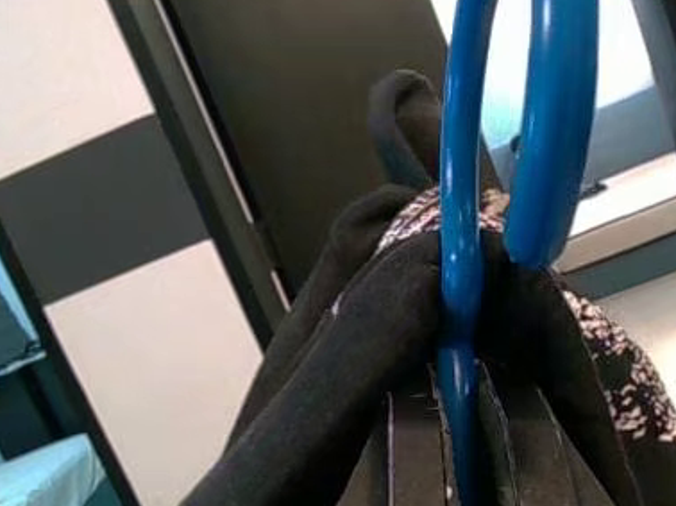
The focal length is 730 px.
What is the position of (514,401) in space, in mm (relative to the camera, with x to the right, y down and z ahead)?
(21, 18, 85)

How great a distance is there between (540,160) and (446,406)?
33 millimetres

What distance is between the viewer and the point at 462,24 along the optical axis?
108mm

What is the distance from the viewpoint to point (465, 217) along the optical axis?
3.85 inches

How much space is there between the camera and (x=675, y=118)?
110.5 centimetres

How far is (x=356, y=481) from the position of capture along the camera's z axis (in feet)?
0.257

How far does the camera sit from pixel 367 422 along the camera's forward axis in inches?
3.74

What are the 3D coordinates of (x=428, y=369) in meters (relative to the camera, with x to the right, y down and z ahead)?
(0.012, 0.015, 0.095)

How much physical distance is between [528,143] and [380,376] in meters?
0.036

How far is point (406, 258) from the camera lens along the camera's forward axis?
0.105 metres

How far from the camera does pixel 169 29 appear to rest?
1160 mm

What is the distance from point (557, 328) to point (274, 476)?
0.045m

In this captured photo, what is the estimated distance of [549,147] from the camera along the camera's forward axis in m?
0.077

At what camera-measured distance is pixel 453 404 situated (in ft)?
0.296

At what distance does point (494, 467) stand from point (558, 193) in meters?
0.032

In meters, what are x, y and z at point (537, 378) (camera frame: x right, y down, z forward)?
(0.029, 0.018, 0.104)
